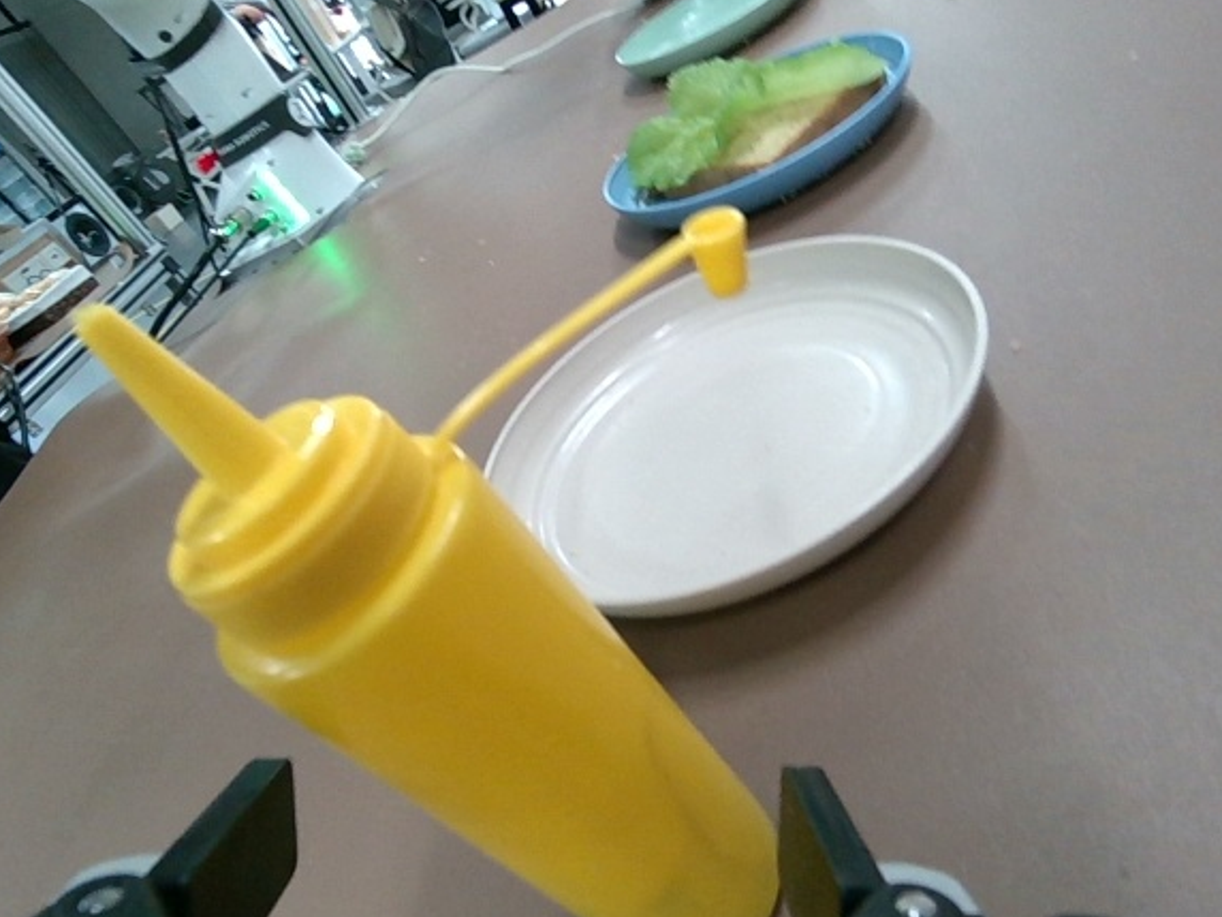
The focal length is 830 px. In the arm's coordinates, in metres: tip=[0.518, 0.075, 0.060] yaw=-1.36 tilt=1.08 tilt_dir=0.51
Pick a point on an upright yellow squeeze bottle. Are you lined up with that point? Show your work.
Upright yellow squeeze bottle: pixel (466, 674)
Going straight down, the gripper lands at: (544, 783)
Gap right in the image ≈ 0.022 m, after correcting for the viewing angle (in raw pixels, the point is left of the landing spot)
Gap up in the image ≈ -0.018 m, after correcting for the viewing angle (in raw pixels, the point is above the landing spot)
Image right, in the arm's axes = (cos(yaw), sin(yaw)) = (cos(-1.36), sin(-1.36)) = (0.209, -0.978)
Image up, in the arm's axes = (-sin(yaw), cos(yaw)) = (0.978, 0.209)
Move = gap right · image right + gap up · image up = 0.022 · (0.209, -0.978) + (-0.018) · (0.978, 0.209) = (-0.013, -0.025) m
Goal = tip + move = (0.518, 0.075) + (-0.013, -0.025) = (0.505, 0.050) m
Distance to move = √((-0.013)² + (-0.025)²) = 0.028 m
Lined up (within 0.02 m)? 0.028 ≥ 0.02, so no
